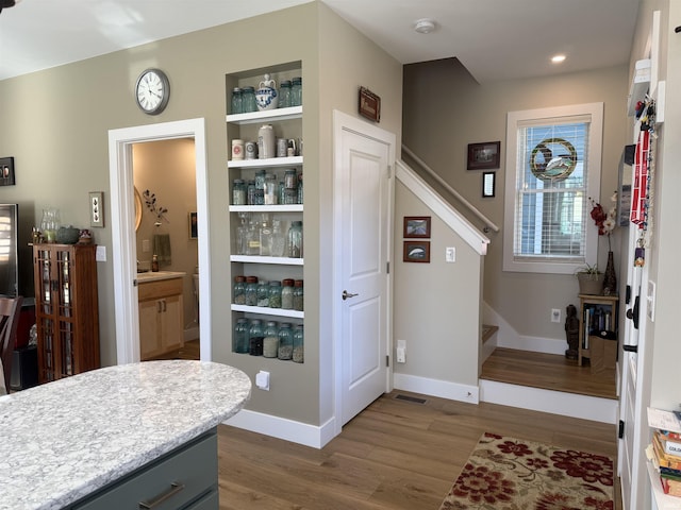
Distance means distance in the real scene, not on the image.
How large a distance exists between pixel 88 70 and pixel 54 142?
2.33 ft

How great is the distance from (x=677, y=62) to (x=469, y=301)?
234 centimetres

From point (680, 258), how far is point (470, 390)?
2.38m

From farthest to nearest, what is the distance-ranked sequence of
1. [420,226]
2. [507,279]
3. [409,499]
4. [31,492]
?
1. [507,279]
2. [420,226]
3. [409,499]
4. [31,492]

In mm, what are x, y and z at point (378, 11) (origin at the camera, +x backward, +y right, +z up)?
(-2797, 229, 1479)

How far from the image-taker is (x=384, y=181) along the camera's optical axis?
11.8 ft

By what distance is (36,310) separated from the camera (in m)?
3.79

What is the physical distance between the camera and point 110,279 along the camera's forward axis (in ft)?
12.1

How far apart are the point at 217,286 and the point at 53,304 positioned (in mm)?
1590

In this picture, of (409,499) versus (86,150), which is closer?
(409,499)

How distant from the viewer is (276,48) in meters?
2.82

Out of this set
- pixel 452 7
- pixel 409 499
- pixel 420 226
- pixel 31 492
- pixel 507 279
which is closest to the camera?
pixel 31 492

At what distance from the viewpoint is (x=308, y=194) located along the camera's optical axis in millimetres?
2789

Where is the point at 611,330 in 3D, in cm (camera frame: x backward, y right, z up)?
(-373, 219, -62)

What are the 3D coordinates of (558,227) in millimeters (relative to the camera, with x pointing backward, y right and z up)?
(-4219, 1988, 248)

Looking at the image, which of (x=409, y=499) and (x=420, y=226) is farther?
(x=420, y=226)

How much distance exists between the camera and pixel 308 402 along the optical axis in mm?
2881

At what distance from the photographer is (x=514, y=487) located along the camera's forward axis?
244 centimetres

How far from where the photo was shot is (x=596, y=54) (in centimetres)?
359

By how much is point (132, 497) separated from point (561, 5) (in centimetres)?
320

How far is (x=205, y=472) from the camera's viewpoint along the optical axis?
1264 mm

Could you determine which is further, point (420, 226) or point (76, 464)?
point (420, 226)

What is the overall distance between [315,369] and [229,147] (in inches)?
60.5
